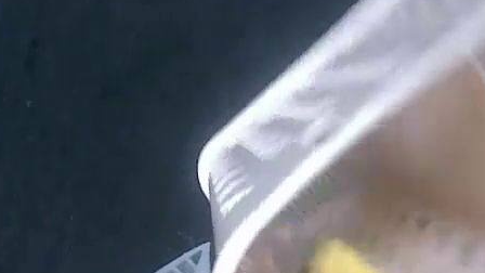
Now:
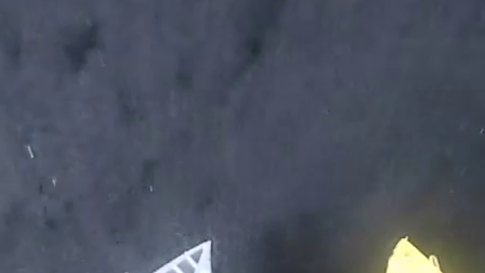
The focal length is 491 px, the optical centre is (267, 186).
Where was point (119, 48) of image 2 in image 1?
out of view
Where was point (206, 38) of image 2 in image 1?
out of view
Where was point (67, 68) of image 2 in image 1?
out of view
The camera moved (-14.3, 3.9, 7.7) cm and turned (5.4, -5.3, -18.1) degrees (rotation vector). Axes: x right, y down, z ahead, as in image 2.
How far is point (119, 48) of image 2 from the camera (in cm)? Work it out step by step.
Match in image 1: out of view, so can't triangulate
Depth ≈ 15.1 cm
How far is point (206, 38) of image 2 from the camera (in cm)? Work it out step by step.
Match in image 1: out of view, so can't triangulate
Depth ≈ 15.2 cm
